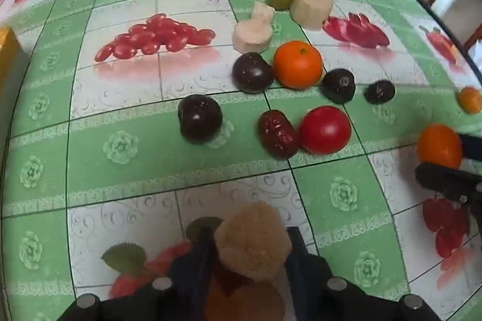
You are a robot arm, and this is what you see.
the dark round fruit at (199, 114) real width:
24 millimeters.
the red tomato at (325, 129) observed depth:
137 millimeters.
